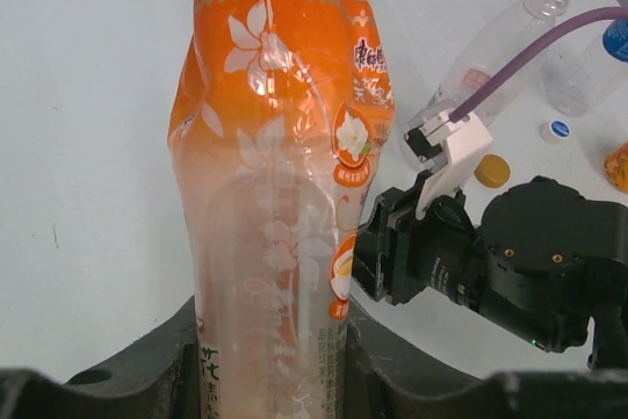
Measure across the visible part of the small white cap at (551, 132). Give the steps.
Actual size ≈ 3.5 cm
Edge pixels: (540, 132), (570, 132)
Size in pixels = 570 − 540 = 30 px
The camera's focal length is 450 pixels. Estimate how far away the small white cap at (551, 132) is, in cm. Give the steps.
Depth = focal length × actual size ÷ size in pixels = 450 × 3.5 ÷ 30 = 52.5 cm
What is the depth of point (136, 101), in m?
0.490
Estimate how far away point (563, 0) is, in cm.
33.5
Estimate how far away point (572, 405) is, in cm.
3.2
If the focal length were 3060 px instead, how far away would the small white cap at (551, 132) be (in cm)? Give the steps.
Depth = focal length × actual size ÷ size in pixels = 3060 × 3.5 ÷ 30 = 357.0 cm
